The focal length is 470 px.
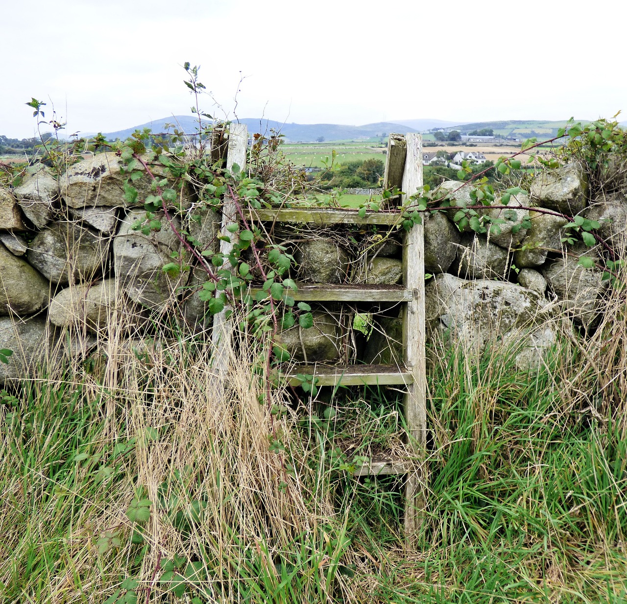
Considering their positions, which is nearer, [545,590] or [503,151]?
[545,590]

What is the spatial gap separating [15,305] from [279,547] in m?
2.28

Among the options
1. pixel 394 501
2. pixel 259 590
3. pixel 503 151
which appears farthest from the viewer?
pixel 503 151

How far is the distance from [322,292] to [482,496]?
145cm

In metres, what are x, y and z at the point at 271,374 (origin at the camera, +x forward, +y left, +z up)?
(2.62, 0.23, -0.41)

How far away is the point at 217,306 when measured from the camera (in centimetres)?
259

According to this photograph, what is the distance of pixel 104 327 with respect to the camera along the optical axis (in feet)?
9.43

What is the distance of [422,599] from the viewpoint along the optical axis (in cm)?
217

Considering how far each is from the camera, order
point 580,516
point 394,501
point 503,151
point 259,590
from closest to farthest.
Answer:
point 259,590, point 580,516, point 394,501, point 503,151

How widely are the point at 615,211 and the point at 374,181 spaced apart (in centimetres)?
191

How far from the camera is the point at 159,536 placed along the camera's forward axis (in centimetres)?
215

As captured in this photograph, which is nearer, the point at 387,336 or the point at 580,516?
the point at 580,516

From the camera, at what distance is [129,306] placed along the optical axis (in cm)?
305

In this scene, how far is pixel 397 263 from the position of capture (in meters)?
3.29

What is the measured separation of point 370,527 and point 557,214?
236 centimetres

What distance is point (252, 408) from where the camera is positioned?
2.34m

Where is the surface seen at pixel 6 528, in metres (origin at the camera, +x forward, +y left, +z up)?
(2.40, 1.58, -1.16)

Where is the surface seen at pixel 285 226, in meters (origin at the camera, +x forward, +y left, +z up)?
(3.17, 0.19, 0.52)

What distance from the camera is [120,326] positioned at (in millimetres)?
2811

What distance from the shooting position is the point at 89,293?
311 cm

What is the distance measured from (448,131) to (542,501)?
15.8 ft

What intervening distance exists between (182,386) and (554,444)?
6.96 feet

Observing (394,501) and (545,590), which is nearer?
(545,590)
